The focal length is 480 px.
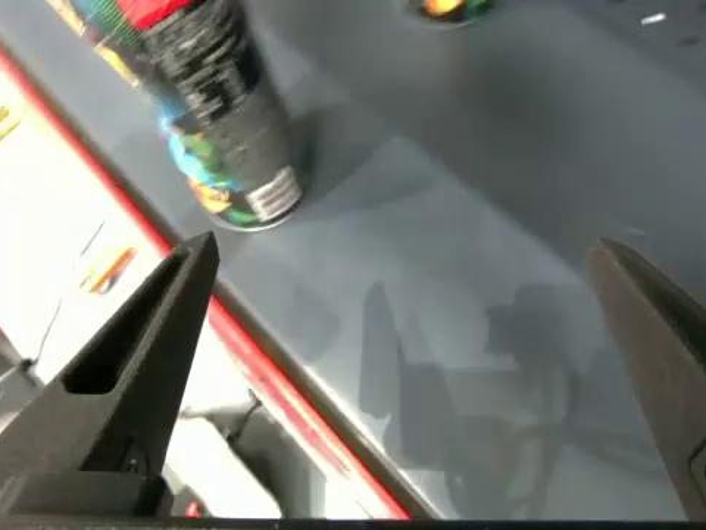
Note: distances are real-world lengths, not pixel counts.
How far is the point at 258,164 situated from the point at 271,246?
2.82 inches

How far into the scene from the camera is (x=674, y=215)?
27.0 cm

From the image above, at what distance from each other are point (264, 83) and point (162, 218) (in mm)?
135

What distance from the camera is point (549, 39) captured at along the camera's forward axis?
0.318m

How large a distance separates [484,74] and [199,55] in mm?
213

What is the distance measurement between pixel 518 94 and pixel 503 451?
0.711ft

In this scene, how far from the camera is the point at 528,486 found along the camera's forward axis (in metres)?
0.229

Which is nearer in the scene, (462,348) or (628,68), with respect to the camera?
(462,348)

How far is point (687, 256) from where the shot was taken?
261 mm

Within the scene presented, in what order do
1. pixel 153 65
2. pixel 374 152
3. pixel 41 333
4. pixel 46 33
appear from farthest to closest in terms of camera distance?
pixel 41 333, pixel 46 33, pixel 374 152, pixel 153 65

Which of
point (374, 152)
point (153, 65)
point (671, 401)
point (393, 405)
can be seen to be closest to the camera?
point (671, 401)

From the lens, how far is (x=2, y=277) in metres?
0.449

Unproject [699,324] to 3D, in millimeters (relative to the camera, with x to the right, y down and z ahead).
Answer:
(66, 11, 88)

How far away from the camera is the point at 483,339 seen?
0.839 ft

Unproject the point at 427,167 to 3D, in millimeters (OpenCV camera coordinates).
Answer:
(46, -60, 295)

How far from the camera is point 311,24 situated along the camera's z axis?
1.124 feet

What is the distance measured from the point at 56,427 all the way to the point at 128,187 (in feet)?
0.877

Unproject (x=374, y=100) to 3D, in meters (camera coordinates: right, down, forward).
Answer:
(0.014, -0.107, 0.315)

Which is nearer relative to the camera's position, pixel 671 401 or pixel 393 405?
pixel 671 401

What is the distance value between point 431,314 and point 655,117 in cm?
19.0

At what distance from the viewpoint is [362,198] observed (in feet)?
0.955

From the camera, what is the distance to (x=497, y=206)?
0.282 metres

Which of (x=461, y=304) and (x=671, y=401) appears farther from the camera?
(x=461, y=304)
